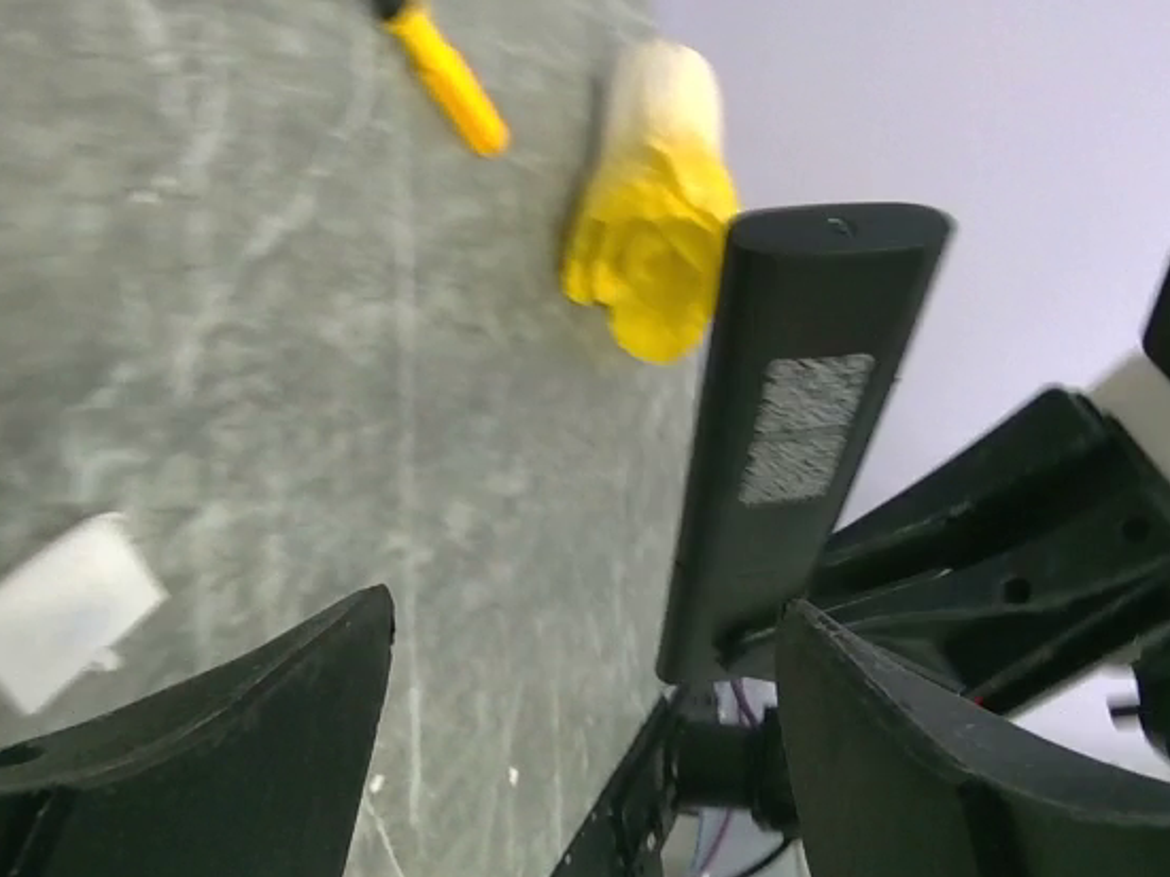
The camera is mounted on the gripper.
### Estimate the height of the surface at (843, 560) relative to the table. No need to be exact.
around 19 centimetres

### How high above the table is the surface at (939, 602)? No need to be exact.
around 22 centimetres

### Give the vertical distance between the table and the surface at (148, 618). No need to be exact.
around 0 centimetres

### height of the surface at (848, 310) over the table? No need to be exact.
around 21 centimetres

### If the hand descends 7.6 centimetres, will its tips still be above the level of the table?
yes

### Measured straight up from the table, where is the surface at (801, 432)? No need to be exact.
around 19 centimetres

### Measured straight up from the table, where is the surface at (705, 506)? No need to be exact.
around 17 centimetres

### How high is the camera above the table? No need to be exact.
around 23 centimetres

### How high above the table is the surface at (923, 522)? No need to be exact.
around 21 centimetres

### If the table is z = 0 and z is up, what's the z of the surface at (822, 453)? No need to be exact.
around 20 centimetres

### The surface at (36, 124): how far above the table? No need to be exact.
around 0 centimetres

